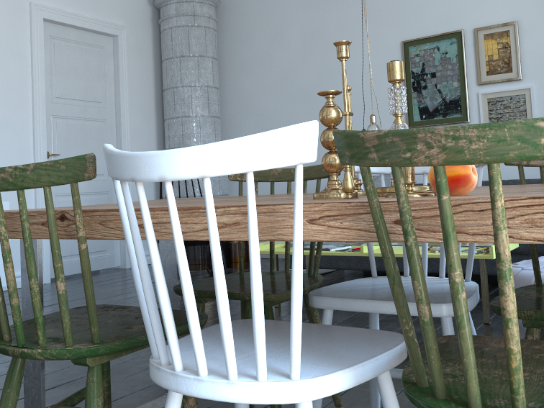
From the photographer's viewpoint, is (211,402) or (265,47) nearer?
(211,402)

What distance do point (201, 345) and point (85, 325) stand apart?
550 millimetres

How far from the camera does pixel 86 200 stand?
5.99m

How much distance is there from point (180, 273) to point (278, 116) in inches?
222

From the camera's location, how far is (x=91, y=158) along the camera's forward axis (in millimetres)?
1198

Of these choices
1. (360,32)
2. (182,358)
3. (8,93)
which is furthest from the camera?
(360,32)

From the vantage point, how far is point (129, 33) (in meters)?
6.43

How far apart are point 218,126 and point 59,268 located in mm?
5474

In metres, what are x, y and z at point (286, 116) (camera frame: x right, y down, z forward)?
(0.14, -0.91, 6.51)

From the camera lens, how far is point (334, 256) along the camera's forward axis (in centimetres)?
501

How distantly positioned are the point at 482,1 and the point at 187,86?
2.93 meters

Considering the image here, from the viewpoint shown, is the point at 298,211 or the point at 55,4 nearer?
the point at 298,211

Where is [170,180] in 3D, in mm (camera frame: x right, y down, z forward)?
(-159, -37, 986)

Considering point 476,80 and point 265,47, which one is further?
point 265,47

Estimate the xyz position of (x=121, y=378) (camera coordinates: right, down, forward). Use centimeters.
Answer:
(-61, 70, 261)

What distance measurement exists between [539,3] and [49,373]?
4644mm

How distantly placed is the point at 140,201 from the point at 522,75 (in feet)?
16.2

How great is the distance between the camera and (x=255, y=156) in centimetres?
94

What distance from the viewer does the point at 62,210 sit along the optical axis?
1.34 metres

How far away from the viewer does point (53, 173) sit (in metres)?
1.22

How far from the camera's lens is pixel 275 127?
658 cm

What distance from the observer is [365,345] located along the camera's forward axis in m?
1.23

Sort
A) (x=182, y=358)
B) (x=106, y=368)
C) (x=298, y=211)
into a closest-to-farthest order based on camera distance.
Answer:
(x=298, y=211), (x=182, y=358), (x=106, y=368)
